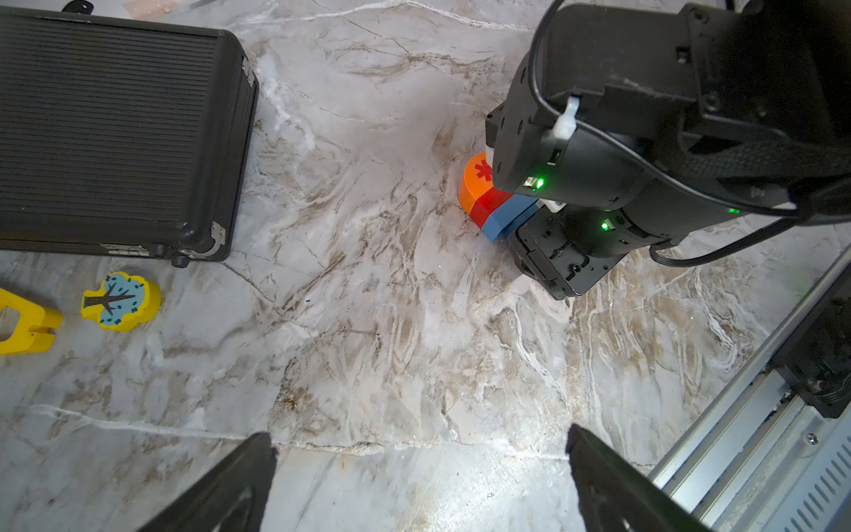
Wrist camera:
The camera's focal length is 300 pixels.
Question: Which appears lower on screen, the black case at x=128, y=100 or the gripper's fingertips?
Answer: In the photo, the gripper's fingertips appear lower than the black case at x=128, y=100.

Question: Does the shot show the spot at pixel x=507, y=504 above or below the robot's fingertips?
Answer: In the shot, the spot at pixel x=507, y=504 is below the robot's fingertips.

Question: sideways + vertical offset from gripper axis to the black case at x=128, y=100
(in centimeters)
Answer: Move the gripper 25.6 centimeters to the left and 9.8 centimeters up.

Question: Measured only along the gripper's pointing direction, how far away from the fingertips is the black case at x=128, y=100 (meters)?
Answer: 0.237 meters from the fingertips.

